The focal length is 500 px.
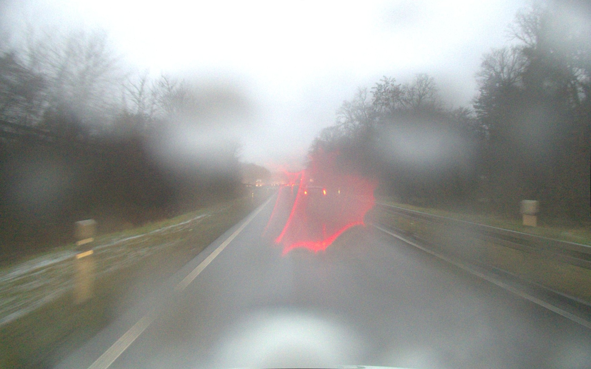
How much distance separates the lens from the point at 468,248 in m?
11.5

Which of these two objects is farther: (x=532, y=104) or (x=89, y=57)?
(x=532, y=104)

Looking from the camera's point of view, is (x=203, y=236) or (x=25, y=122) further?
(x=25, y=122)

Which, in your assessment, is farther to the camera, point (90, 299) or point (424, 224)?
point (424, 224)

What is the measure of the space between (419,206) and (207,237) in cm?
1454

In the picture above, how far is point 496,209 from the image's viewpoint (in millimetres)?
8707

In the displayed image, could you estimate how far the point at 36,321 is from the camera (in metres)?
5.67

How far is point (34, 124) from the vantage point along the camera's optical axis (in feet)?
56.0

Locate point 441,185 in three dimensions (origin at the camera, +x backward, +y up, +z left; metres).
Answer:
(-47.20, -0.37, -13.45)

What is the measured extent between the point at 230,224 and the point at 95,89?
27.4ft

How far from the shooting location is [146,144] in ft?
85.0

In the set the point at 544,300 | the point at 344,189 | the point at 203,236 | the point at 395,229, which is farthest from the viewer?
the point at 344,189

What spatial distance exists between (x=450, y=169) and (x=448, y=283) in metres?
35.7

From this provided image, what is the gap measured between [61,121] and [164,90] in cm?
1614

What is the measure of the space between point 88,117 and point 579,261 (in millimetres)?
19794

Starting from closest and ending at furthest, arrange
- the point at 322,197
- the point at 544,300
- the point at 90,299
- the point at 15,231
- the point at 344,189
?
the point at 90,299 < the point at 544,300 < the point at 15,231 < the point at 322,197 < the point at 344,189

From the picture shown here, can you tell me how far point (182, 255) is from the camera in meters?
10.4

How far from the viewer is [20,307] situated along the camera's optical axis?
632 centimetres

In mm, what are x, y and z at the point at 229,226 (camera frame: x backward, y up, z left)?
(-18386, -1587, 2628)

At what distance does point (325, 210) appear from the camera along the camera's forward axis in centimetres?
2926

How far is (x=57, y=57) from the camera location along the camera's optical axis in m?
20.3

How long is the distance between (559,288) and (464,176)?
36.0 m

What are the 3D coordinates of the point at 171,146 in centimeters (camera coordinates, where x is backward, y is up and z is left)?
(-3801, 257, 984)
